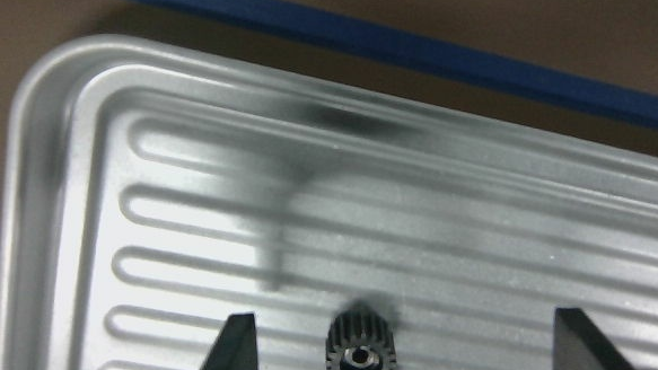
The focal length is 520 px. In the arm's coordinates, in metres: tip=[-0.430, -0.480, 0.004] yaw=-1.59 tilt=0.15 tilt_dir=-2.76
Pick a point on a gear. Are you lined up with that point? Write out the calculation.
Gear: at (359, 343)
Where the gripper would land: (399, 313)
Offset right in the image ≈ -0.014 m
Offset up in the image ≈ -0.002 m
Image right, in the arm's axes = (cos(yaw), sin(yaw)) = (cos(-1.59), sin(-1.59)) = (-0.019, -1.000)
Image up, in the arm's axes = (-sin(yaw), cos(yaw)) = (1.000, -0.019)
Move = offset right · image right + offset up · image up = -0.014 · (-0.019, -1.000) + (-0.002) · (1.000, -0.019) = (-0.002, 0.014) m
New position = tip + move = (-0.430, -0.480) + (-0.002, 0.014) = (-0.432, -0.466) m
Length of the move = √((-0.002)² + 0.014²) = 0.014 m
Lined up (within 0.02 m)? 0.014 < 0.02, so yes
